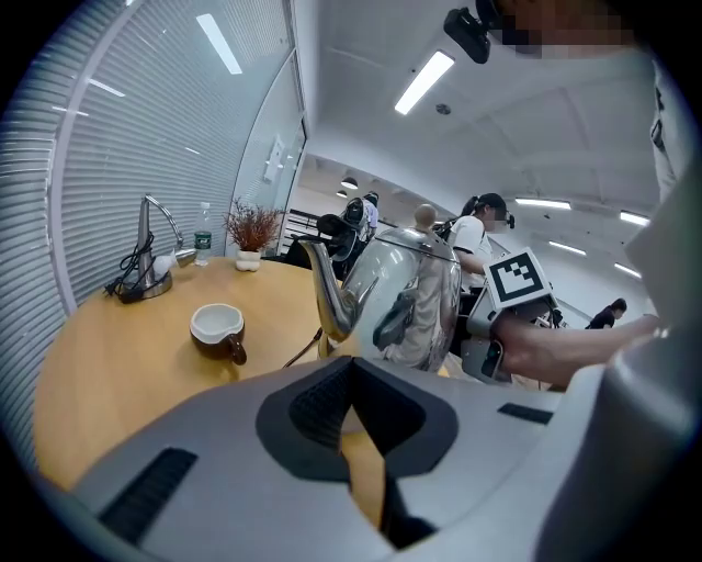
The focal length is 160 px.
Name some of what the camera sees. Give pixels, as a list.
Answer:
- kettle (411, 295)

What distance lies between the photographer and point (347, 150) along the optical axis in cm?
264.2

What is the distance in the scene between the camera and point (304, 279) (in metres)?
0.702

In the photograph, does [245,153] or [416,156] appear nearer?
[245,153]

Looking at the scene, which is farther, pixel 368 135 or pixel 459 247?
pixel 368 135

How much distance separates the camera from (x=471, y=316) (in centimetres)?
16.7

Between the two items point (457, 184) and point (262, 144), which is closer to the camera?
point (262, 144)

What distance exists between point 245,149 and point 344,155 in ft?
7.790

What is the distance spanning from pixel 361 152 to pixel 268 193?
6.856 ft

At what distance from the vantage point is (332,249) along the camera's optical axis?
117.5 centimetres

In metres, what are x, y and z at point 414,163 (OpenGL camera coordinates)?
(1.289, 2.376, -2.873)

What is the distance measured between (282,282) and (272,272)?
0.099m

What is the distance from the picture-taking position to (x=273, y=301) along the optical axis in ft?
1.523

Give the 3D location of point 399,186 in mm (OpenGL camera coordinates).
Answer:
(995, 1900, -3060)

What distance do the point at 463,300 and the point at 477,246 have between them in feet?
2.763

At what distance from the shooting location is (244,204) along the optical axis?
1188 millimetres

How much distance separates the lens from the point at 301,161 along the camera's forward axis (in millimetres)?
2501

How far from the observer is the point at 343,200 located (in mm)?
3745
